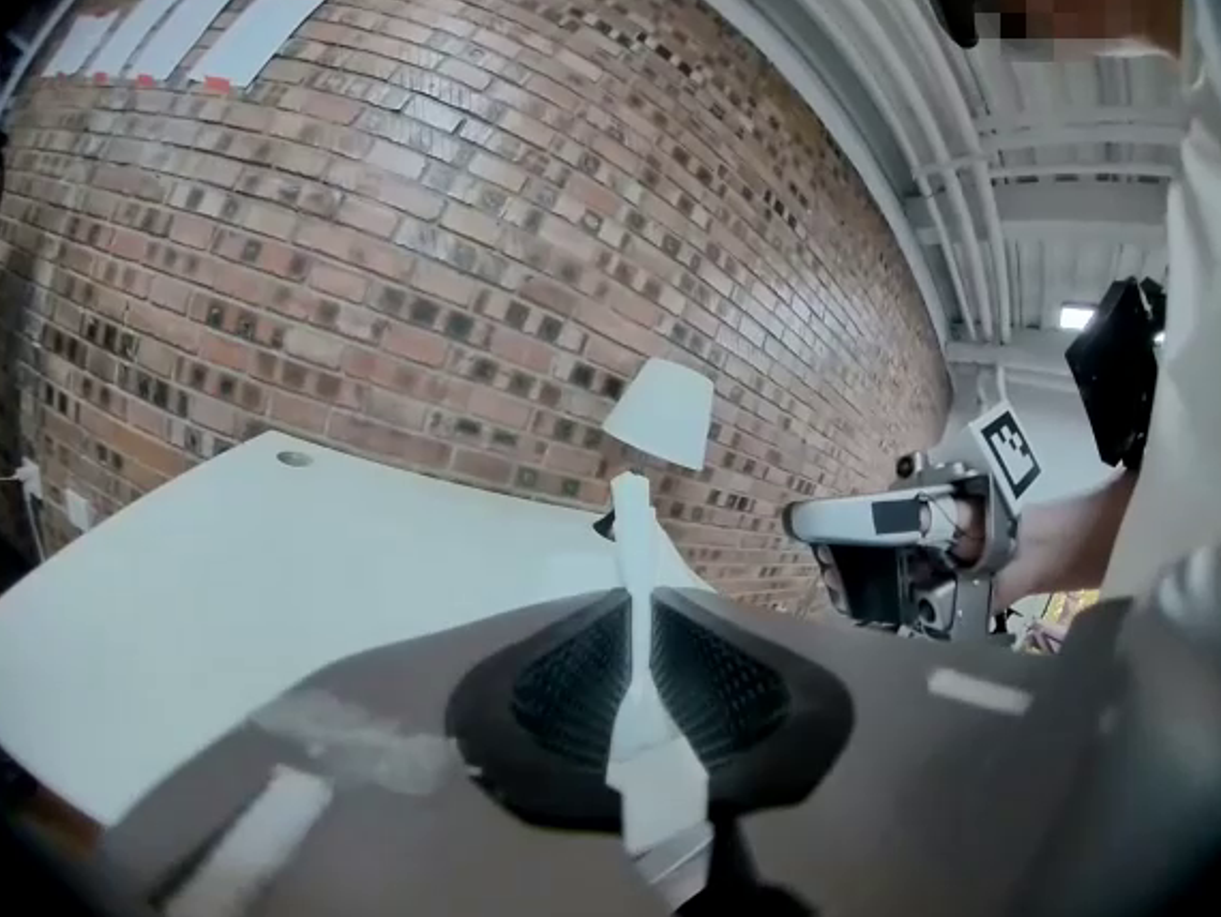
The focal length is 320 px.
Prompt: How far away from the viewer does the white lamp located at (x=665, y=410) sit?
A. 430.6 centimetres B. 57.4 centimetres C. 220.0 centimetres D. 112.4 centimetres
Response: B

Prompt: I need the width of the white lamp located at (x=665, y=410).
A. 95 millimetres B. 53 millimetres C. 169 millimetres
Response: C

